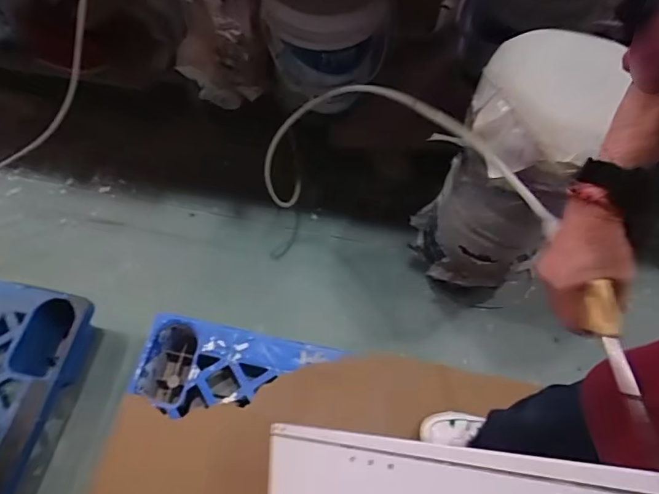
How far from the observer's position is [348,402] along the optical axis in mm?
1057

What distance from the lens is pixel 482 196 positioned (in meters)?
1.00

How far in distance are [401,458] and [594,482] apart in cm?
20.0

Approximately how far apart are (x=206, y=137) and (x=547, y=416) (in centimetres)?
129.2

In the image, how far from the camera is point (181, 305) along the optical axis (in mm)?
1318

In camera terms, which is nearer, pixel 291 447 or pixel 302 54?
pixel 291 447

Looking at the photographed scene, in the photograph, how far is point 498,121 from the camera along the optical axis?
33.03 inches

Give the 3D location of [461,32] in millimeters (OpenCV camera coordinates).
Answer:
(381, -621, 1335)

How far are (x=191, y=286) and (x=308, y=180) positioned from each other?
47.4 cm

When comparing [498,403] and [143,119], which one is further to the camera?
[143,119]

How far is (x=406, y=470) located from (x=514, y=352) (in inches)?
33.95

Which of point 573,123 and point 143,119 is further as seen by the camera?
point 143,119

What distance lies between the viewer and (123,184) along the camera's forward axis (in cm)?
141.1

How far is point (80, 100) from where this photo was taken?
4.530 feet

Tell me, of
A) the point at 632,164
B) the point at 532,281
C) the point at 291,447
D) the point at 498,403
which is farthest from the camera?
the point at 532,281

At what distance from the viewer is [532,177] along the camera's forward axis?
0.84 meters

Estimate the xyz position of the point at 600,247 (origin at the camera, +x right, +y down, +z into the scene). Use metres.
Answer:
(0.230, 0.001, 0.392)

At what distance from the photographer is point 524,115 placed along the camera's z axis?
0.82 meters

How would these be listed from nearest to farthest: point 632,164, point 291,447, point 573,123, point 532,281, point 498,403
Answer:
point 632,164
point 291,447
point 573,123
point 498,403
point 532,281

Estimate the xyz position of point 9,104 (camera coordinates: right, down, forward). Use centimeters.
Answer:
(-104.6, -46.5, 151.1)

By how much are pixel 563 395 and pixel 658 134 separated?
454mm

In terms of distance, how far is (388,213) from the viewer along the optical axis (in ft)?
5.07

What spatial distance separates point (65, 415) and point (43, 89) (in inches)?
38.76
